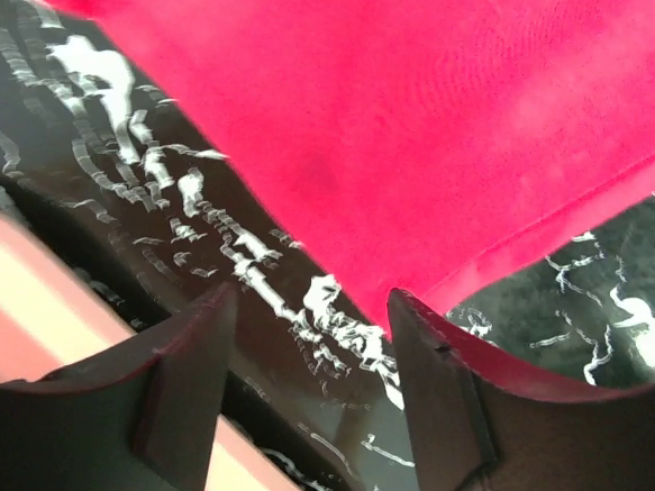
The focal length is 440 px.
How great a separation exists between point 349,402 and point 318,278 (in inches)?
3.15

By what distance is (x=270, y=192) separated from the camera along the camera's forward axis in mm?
186

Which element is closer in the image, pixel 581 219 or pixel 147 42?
pixel 581 219

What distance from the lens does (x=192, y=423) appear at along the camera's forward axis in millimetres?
97

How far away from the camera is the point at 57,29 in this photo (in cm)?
18.1

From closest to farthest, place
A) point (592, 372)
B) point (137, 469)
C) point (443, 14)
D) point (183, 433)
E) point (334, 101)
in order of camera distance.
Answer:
point (137, 469) → point (183, 433) → point (443, 14) → point (334, 101) → point (592, 372)

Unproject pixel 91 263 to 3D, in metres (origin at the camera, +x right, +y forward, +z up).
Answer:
(-0.138, 0.252, -0.011)

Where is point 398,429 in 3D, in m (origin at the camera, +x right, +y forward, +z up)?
(0.038, 0.235, -0.098)

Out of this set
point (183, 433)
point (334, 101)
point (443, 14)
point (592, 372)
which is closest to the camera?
point (183, 433)

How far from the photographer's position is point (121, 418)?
6.2 centimetres

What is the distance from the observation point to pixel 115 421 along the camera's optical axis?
0.060 metres

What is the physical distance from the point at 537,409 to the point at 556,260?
0.125 m

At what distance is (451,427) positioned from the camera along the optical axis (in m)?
0.082

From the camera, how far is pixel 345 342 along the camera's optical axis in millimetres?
216

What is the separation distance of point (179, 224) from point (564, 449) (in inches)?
7.62

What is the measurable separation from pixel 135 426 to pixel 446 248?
5.13 inches

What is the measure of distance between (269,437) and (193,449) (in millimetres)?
196

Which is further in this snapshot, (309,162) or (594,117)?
(309,162)

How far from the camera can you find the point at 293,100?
16.1 cm

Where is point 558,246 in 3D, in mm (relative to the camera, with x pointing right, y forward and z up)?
(81, 155, 0)

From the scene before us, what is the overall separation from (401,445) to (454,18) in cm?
20.8

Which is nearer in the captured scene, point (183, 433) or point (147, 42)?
point (183, 433)

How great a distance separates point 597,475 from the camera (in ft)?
0.151
